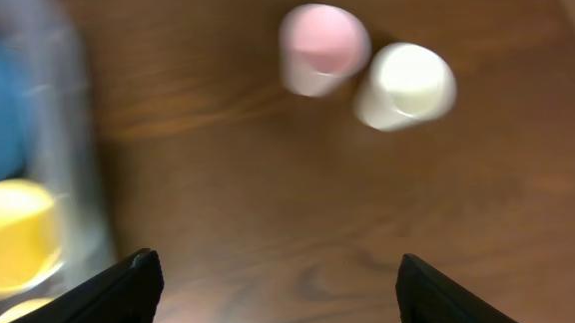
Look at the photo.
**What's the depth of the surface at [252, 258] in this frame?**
Roughly 350 mm

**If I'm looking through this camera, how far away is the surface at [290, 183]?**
Roughly 372 mm

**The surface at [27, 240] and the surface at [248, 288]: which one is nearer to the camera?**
The surface at [27, 240]

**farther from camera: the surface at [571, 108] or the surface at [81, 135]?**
The surface at [571, 108]

